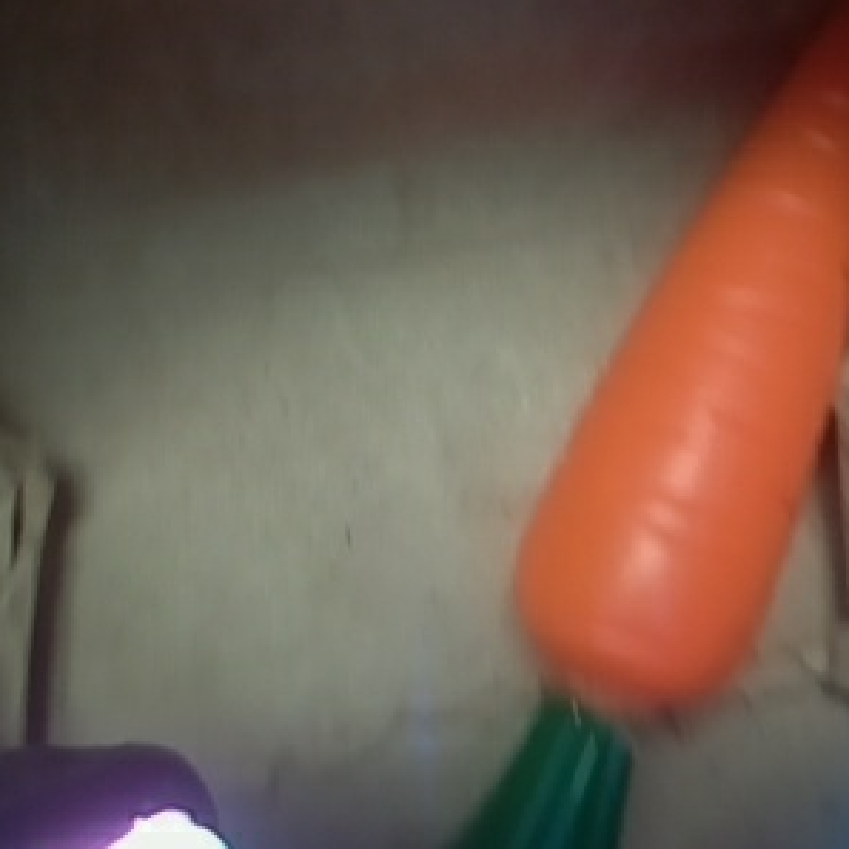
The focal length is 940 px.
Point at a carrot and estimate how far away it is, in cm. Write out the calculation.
Location: (656, 539)
Opposite edges: (645, 305), (836, 387)
Span in the image = √((836 - 645)² + (387 - 305)²) = 208 px
Physical span ≈ 2.4 cm
Distance = focal length × physical span / span in the image = 940 × 2.4 / 208 = 10.8 cm
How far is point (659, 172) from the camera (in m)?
0.125
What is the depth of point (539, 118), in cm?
12.2
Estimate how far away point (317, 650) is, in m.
0.116
